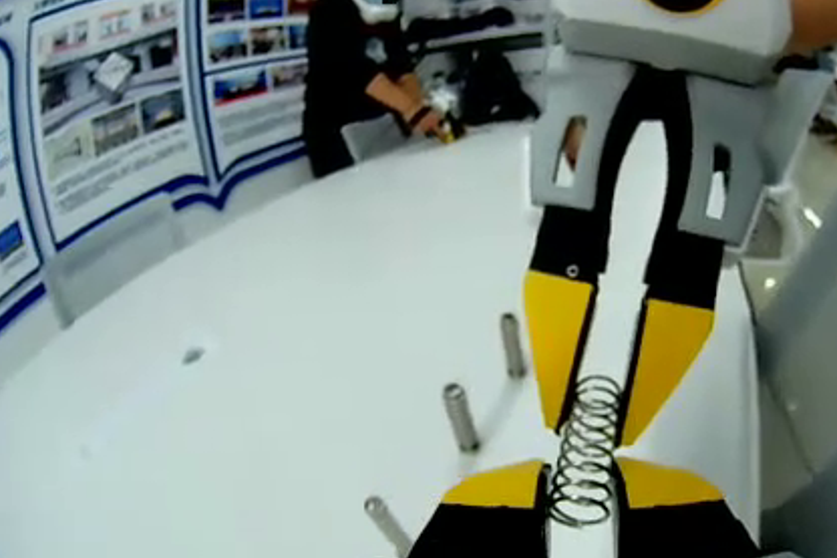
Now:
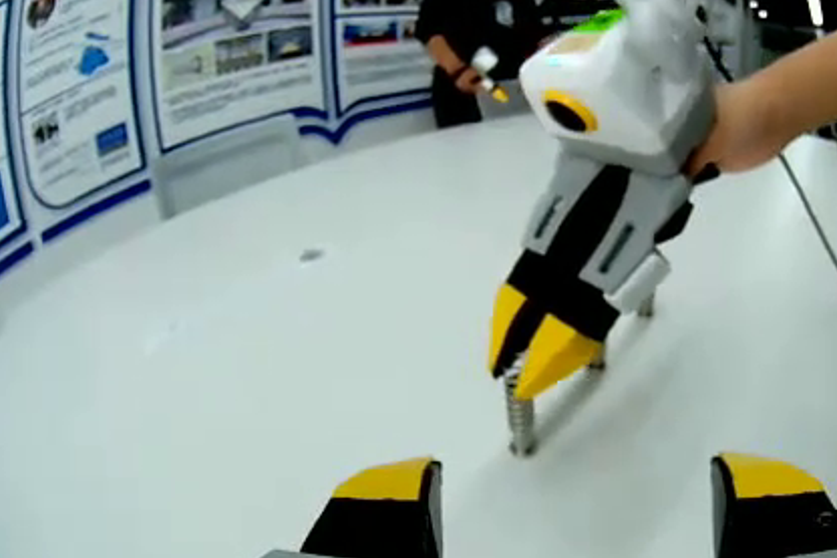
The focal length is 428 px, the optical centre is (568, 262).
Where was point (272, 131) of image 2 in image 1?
[153, 210]
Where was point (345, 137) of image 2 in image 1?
[227, 202]
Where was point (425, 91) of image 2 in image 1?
[297, 141]
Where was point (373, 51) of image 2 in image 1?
[244, 106]
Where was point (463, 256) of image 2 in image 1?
[332, 335]
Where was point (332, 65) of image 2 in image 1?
[207, 127]
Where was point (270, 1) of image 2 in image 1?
[140, 67]
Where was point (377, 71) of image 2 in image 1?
[249, 126]
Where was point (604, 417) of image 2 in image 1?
hidden
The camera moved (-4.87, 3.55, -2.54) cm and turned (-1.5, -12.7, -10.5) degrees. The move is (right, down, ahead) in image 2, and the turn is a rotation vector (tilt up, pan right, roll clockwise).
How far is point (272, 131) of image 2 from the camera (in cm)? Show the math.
In image 1: (153, 210)
Lens distortion: too large to triangulate
Depth by eye ≈ 86.7 cm
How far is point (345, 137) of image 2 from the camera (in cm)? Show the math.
In image 1: (227, 202)
Lens distortion: too large to triangulate
Depth by eye ≈ 210.3 cm
